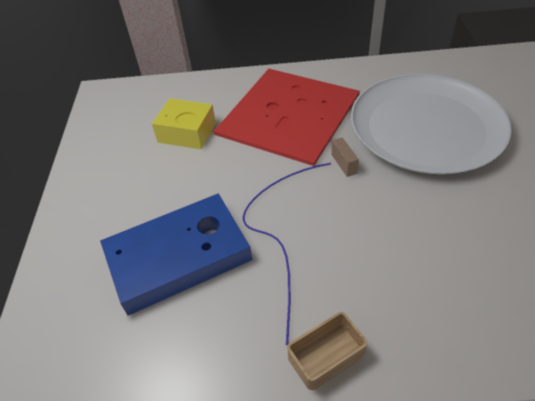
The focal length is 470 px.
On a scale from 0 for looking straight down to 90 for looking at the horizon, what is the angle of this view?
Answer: 41 degrees.
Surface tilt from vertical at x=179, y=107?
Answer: 90 degrees.
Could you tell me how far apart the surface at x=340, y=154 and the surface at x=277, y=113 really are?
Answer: 17.3 centimeters.
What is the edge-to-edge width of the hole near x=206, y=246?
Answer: 1.4 centimeters.
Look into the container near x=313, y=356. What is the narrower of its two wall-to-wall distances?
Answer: 4.6 centimeters.
